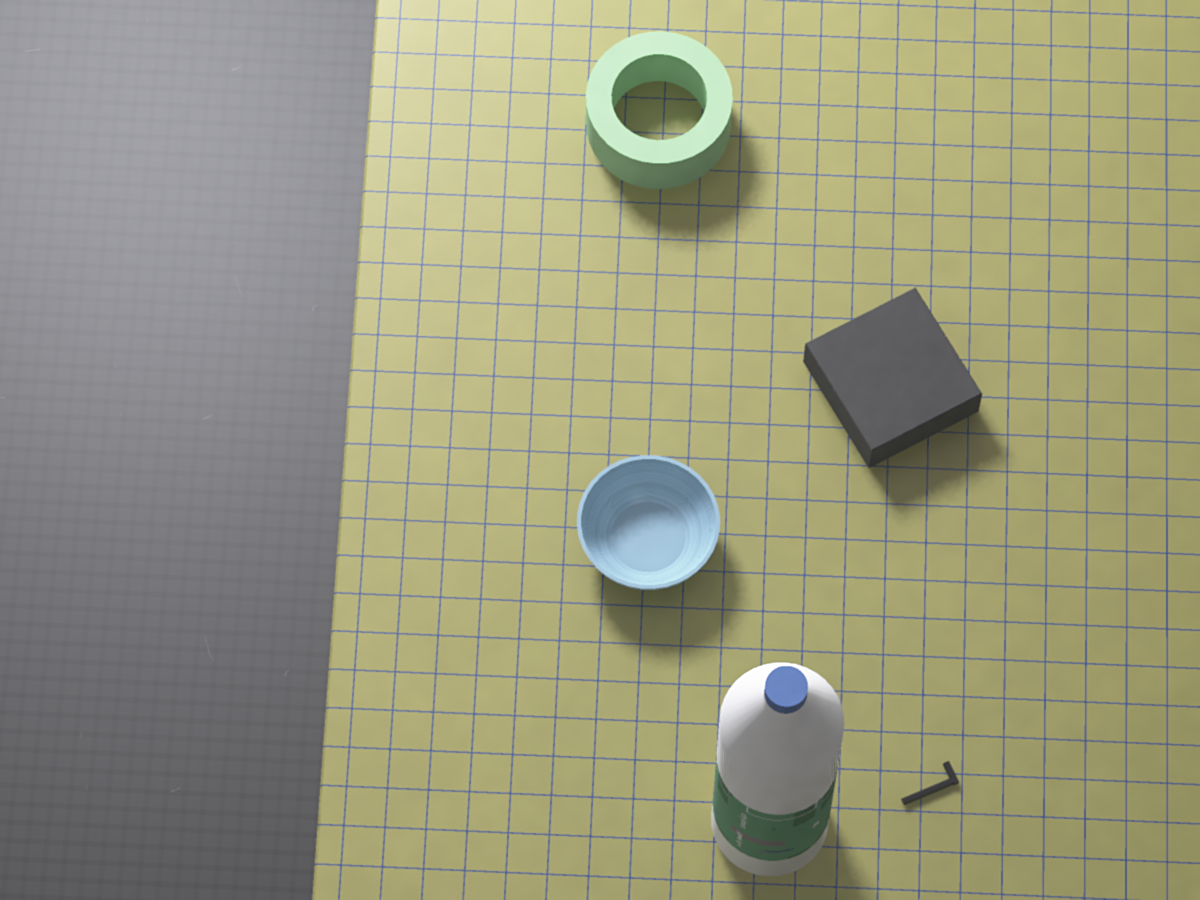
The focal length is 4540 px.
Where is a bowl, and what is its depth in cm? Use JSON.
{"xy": [648, 522], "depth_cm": 349.8}
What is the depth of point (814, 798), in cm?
324.4
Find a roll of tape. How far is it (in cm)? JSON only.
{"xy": [665, 66], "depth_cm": 361.8}
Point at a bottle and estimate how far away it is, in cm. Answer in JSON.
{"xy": [776, 768], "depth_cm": 317.3}
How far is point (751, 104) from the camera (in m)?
3.636
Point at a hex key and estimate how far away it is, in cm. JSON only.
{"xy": [934, 787], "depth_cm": 341.7}
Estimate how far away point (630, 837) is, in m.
3.408
